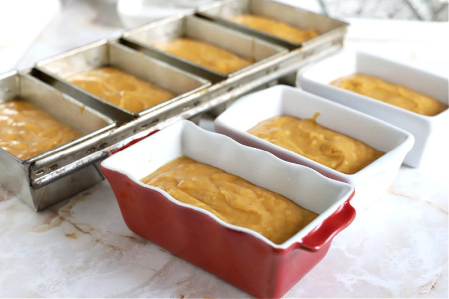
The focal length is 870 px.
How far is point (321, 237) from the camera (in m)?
0.506
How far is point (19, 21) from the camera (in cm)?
87.7
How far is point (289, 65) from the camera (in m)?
0.764
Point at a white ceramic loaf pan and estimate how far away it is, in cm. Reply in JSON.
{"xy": [328, 119], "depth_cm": 65.4}
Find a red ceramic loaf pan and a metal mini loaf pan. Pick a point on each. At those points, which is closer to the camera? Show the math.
Red ceramic loaf pan: pixel (220, 235), depth ≈ 51.3 cm
Metal mini loaf pan: pixel (119, 61), depth ≈ 75.6 cm
Depths: 51.3 < 75.6
Answer: red ceramic loaf pan
